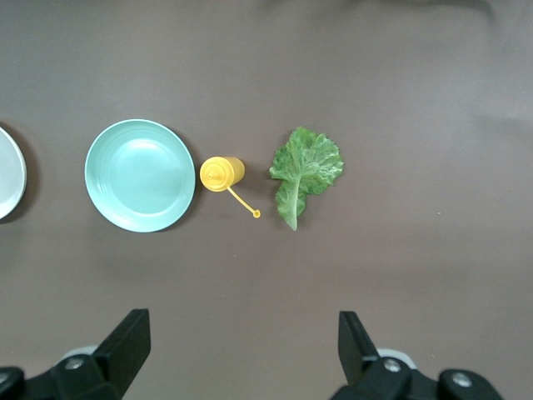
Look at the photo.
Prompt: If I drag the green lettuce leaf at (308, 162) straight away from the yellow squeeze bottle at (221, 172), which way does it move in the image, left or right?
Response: Right

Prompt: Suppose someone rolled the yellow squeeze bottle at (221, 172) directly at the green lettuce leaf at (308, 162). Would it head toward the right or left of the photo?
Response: Right

